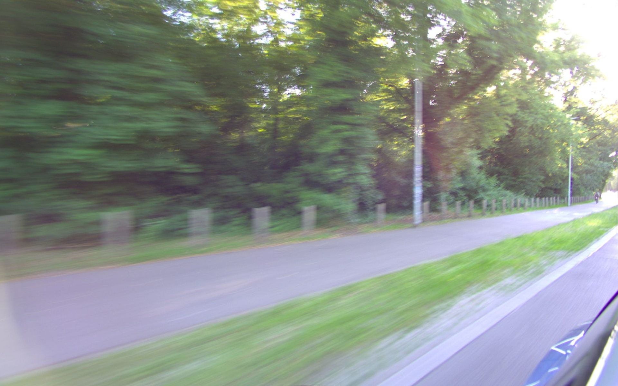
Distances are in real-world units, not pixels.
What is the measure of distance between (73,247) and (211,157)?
6.44 m

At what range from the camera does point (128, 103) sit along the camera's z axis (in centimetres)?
729

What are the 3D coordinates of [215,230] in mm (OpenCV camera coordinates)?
(-2681, 1184, 9532)

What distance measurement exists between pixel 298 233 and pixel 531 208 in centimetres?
2133

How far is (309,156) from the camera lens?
15.9 metres

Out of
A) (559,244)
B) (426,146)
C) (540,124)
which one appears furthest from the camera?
(540,124)

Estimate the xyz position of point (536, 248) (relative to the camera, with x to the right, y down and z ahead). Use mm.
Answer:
(5889, 1457, 8138)

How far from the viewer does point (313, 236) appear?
29.4 feet

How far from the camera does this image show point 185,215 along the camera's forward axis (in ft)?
28.1

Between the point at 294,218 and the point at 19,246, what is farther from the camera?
the point at 294,218

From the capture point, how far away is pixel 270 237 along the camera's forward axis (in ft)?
28.2

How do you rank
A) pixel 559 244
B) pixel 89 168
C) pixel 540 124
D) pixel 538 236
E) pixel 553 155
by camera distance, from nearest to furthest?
pixel 89 168 < pixel 559 244 < pixel 538 236 < pixel 540 124 < pixel 553 155

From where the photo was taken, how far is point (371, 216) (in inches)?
540

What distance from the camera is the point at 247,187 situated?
13598 millimetres

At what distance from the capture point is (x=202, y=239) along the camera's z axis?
27.0ft

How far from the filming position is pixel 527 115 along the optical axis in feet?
87.4

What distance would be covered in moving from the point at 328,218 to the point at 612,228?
11890mm

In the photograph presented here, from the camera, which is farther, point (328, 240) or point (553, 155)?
point (553, 155)

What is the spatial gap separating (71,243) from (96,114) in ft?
8.89

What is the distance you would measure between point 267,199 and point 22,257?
25.7ft

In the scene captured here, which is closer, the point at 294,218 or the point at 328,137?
the point at 328,137

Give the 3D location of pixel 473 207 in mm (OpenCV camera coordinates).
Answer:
(10647, 1130, 20189)

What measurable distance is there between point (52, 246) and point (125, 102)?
10.9 feet
